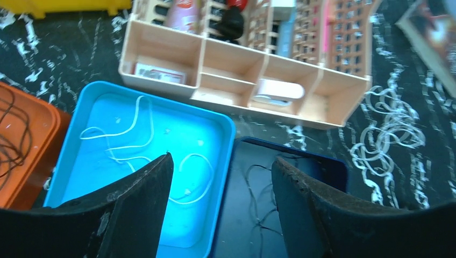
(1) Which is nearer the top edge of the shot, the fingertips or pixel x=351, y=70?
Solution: pixel x=351, y=70
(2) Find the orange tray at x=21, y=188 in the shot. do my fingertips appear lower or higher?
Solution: higher
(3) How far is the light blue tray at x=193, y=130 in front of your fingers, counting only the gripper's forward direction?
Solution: 5.4 inches
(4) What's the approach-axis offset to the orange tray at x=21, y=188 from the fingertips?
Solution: 0.9 inches
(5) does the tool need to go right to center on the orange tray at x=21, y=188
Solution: no
